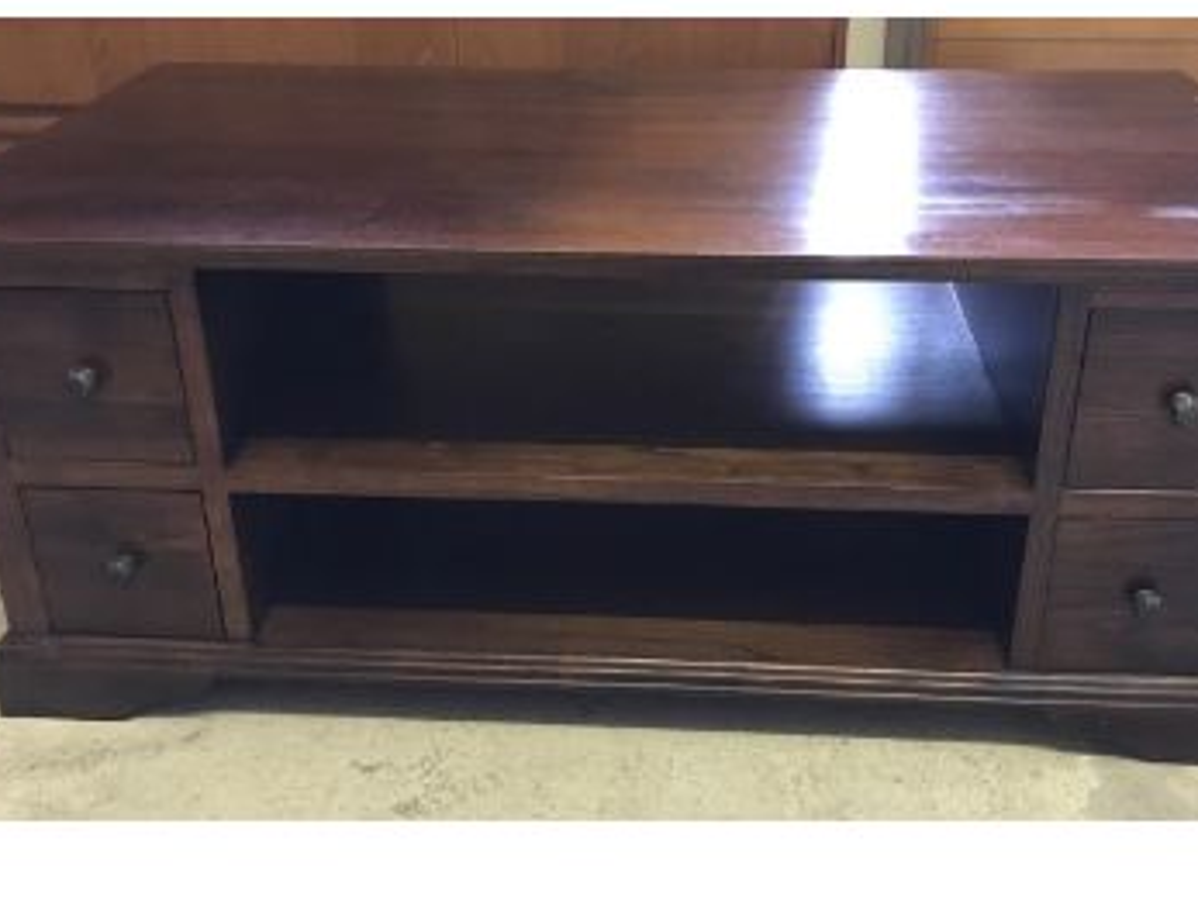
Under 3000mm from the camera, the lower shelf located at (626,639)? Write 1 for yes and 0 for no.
1
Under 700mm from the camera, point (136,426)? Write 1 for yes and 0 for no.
0
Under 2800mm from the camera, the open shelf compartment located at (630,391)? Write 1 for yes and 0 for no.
1
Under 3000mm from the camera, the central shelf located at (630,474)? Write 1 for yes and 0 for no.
1
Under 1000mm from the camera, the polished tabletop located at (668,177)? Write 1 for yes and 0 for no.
0
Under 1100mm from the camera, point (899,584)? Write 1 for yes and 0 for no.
0
